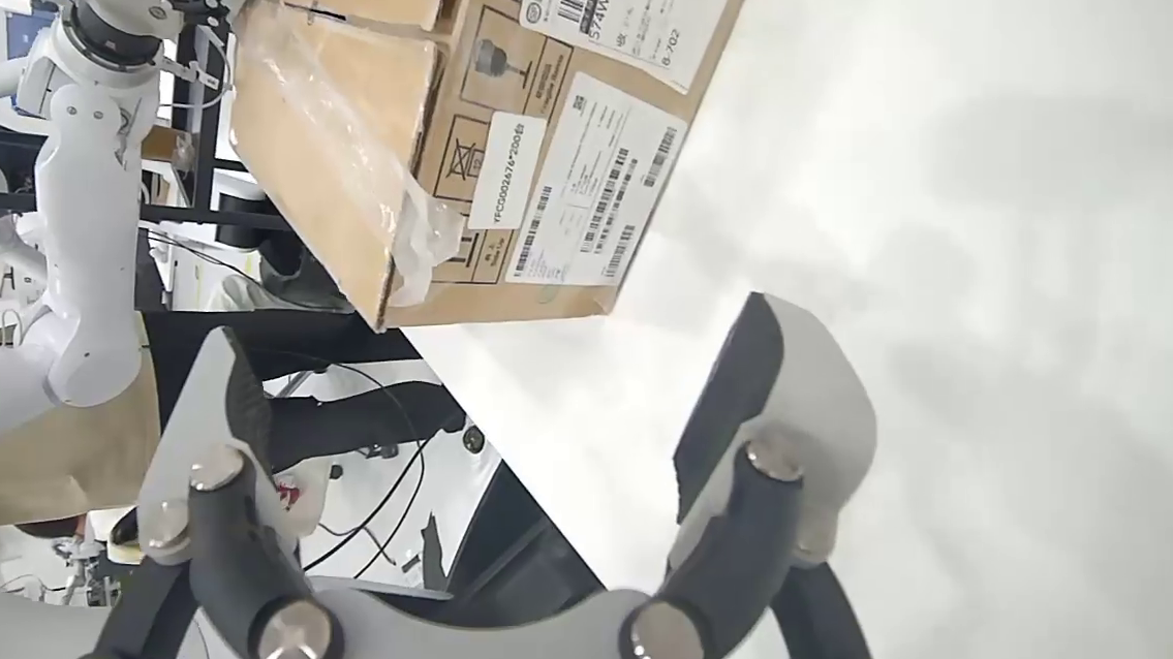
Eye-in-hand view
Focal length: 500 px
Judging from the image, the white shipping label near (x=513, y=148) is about 2.0 in long.
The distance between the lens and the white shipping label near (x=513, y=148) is 8.6 in.
